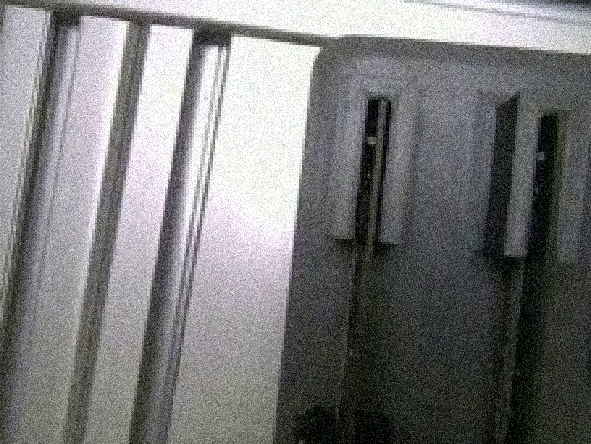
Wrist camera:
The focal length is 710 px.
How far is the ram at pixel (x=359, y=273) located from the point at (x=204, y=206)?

4.5cm

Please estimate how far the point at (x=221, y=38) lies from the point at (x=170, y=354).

8.3cm

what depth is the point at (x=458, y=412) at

17.1cm

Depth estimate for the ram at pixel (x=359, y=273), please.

16.5cm

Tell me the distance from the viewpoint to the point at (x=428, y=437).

17.1cm

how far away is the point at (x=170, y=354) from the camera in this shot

18.3cm

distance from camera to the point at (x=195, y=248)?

18.2cm

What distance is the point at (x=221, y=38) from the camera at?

18.6cm

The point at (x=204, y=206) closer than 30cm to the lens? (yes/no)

yes

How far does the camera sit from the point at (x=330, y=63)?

17.8cm

